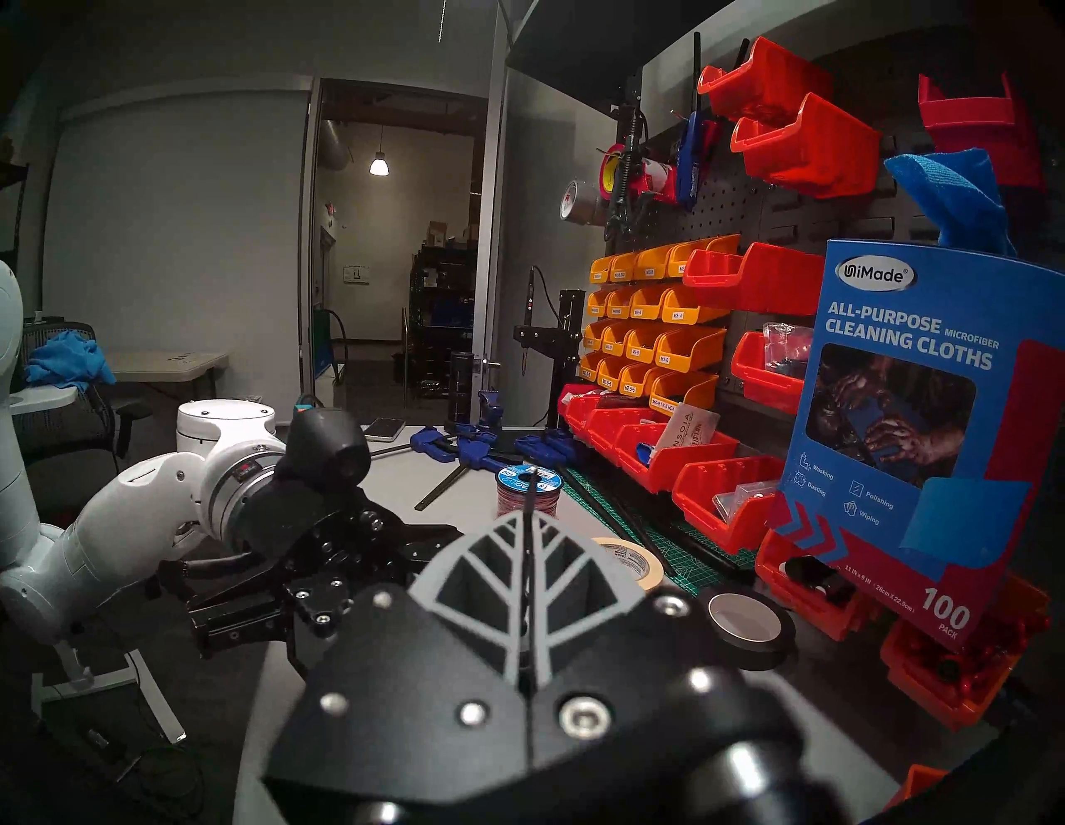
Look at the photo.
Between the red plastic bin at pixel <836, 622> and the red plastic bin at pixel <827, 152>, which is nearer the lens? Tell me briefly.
the red plastic bin at pixel <836, 622>

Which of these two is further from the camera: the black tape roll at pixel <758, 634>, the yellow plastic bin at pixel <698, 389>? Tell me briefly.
the yellow plastic bin

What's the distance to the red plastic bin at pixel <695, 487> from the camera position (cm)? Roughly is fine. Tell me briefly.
About 49 centimeters from the camera.

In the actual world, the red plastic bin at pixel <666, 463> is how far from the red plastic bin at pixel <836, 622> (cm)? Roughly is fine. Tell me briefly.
29 centimeters

